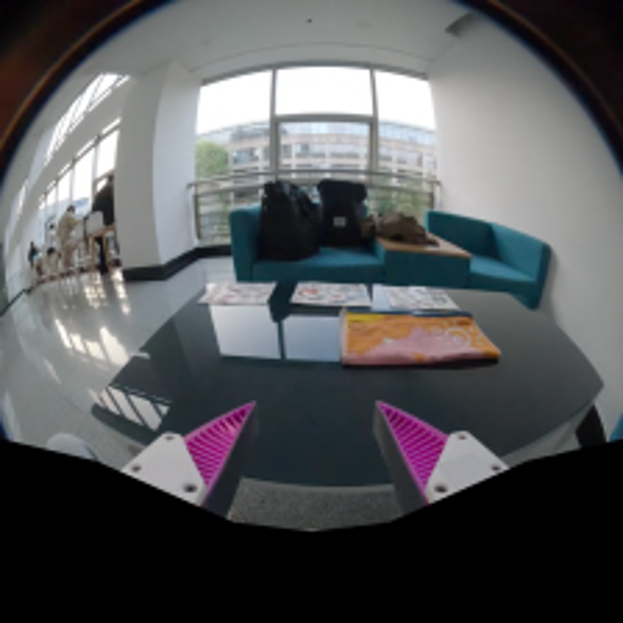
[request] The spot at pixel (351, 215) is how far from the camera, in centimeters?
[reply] 136.1 cm
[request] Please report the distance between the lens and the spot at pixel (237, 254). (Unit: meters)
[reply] 1.090 m
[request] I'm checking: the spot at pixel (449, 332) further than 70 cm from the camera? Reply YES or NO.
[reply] NO
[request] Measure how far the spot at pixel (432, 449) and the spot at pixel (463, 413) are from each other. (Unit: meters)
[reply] 0.284 m
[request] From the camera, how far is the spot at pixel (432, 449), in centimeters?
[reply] 8.9 cm
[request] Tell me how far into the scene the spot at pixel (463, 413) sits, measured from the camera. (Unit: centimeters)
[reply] 29.3 cm
